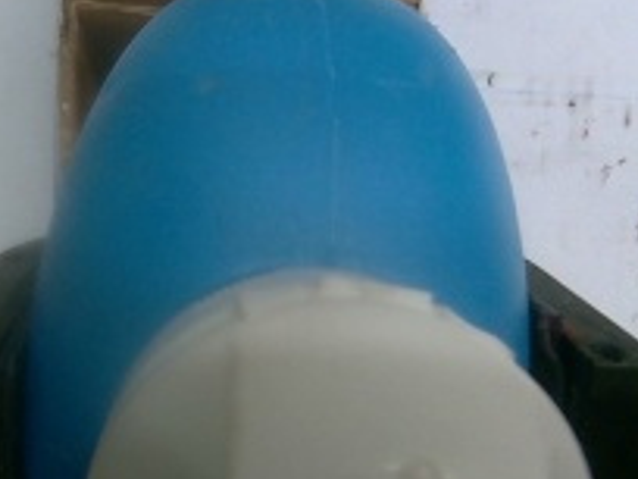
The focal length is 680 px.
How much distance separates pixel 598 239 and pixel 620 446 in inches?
13.40

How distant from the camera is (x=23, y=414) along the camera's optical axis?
0.248 feet

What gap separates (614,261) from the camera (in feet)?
1.336

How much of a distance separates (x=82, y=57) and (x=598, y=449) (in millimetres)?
164

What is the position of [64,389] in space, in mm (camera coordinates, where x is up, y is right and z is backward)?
(-17, -28, -72)

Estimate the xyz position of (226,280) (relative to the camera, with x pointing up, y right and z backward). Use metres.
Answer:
(-0.004, -0.010, -0.069)

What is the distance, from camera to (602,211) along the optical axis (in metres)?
0.402

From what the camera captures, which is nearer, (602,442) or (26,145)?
(602,442)

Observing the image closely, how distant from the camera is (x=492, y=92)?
382mm

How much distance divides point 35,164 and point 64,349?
293mm

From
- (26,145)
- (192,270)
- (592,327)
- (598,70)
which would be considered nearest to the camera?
(192,270)

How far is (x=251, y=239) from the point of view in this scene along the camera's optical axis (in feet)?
0.231

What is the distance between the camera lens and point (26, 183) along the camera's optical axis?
335 millimetres

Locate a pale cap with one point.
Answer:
(339, 461)

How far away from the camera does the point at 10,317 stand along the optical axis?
0.256 feet

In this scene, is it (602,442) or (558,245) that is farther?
(558,245)

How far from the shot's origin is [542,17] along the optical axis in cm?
38.4
